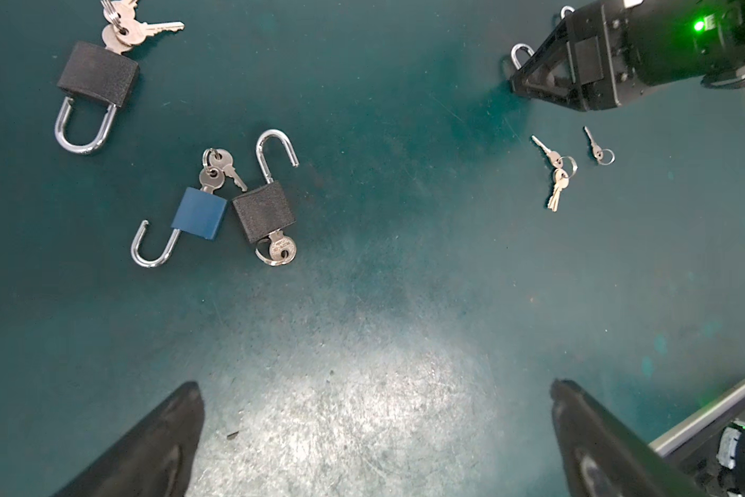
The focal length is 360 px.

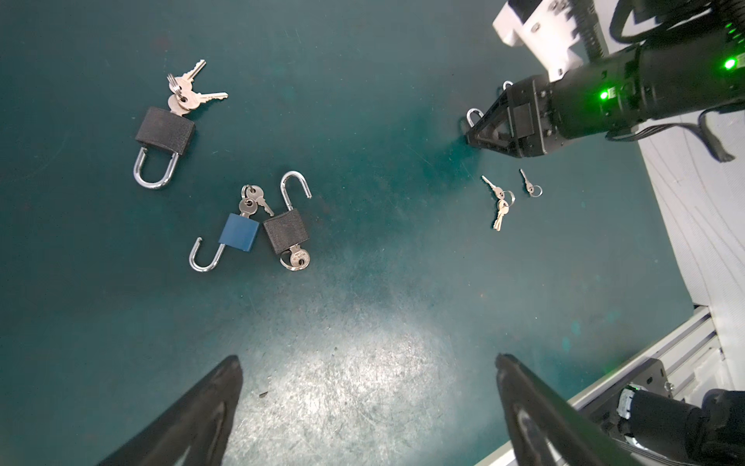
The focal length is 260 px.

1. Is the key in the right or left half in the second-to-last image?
left
